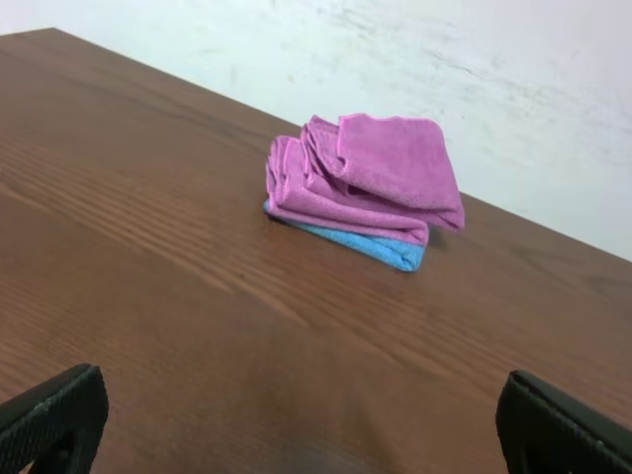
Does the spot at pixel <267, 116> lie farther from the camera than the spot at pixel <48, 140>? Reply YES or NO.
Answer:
YES
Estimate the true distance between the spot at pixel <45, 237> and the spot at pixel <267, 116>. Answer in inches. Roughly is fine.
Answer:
15 in
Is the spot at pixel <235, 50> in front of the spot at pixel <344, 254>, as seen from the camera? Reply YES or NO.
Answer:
NO
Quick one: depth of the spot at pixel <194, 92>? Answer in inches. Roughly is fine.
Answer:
24 in
